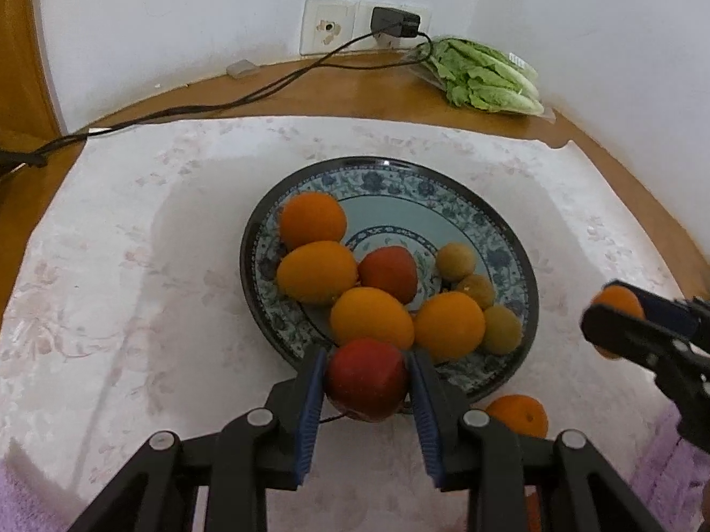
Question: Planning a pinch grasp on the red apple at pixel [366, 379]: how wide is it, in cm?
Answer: 2.9 cm.

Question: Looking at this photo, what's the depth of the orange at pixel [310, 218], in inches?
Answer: 6.4 in.

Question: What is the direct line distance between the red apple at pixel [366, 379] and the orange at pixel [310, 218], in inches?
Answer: 3.6 in.

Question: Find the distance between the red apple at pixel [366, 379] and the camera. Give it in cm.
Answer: 10.3 cm.

